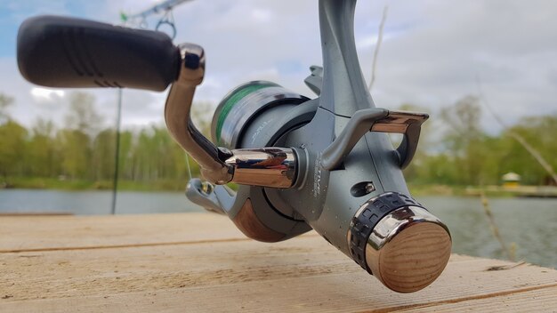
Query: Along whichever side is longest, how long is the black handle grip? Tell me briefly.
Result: About 0.043 m, I think.
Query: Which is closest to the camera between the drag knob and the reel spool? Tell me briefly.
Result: The drag knob, it seems.
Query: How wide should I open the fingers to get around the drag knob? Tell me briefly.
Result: My estimate is 0.030 m.
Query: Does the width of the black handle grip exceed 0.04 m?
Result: No
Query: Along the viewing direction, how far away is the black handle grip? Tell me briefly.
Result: The camera is 0.209 m from the black handle grip.
